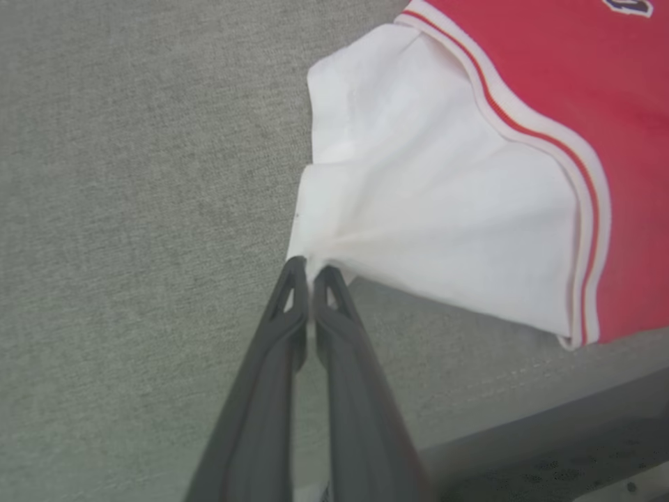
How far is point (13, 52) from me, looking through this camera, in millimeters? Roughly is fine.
161 mm.
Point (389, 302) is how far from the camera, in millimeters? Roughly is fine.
135 mm.
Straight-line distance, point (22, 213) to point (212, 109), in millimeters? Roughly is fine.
92 mm.
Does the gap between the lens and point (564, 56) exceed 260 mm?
No.
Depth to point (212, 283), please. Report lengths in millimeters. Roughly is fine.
134 mm.
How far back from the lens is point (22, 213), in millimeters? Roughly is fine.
137 mm.
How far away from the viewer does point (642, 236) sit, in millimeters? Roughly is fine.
132 mm.
